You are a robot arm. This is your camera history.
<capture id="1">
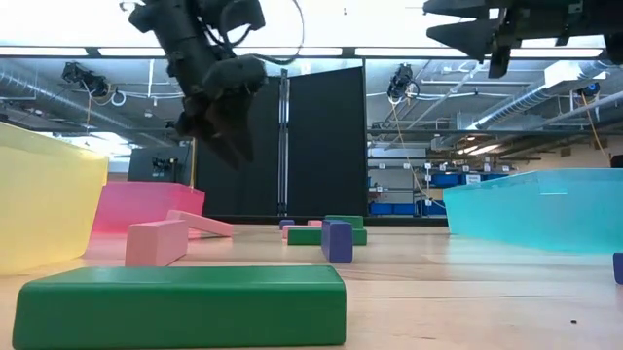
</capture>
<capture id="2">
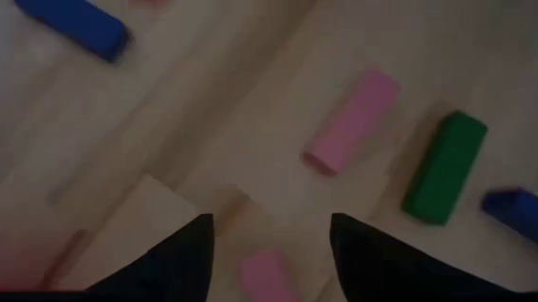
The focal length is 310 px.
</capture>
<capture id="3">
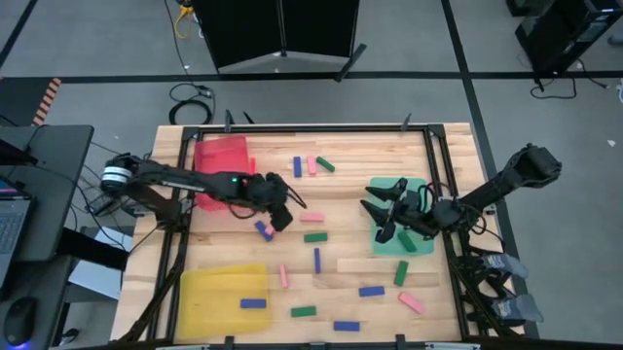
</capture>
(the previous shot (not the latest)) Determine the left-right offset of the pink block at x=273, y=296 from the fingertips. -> 0.8 cm to the right or so.
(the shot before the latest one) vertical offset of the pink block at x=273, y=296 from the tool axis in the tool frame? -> A correction of 8.4 cm down.
